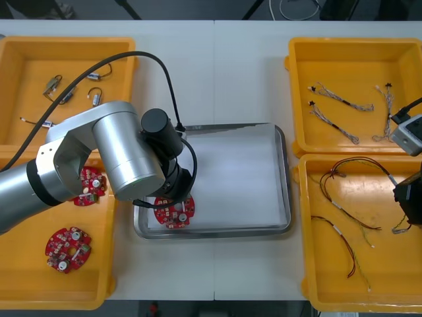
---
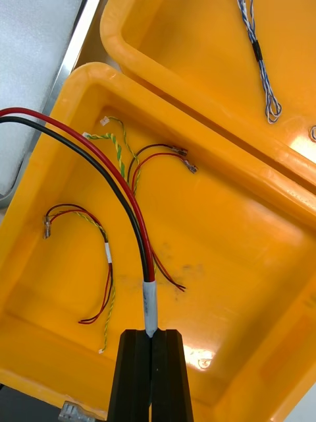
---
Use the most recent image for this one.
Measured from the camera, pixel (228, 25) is 0.243 m away.
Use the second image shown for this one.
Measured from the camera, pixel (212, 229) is 0.288 m away.
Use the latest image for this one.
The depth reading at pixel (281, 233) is 0.291 m.
